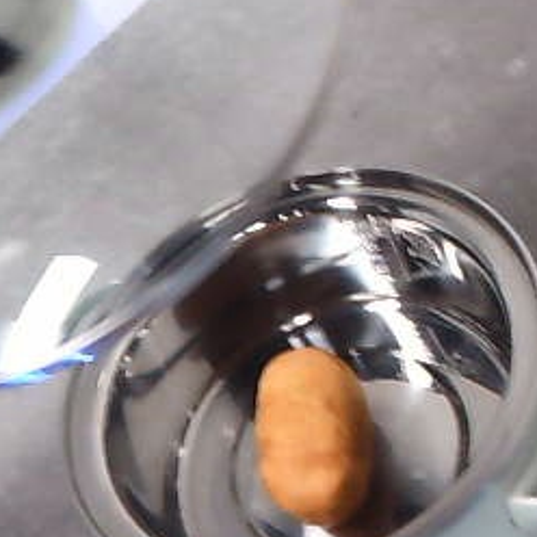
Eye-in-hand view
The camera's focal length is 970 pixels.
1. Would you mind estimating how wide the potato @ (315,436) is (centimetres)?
5.5 centimetres
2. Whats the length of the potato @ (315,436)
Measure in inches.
3.4 inches
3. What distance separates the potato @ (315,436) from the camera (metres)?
0.457 metres
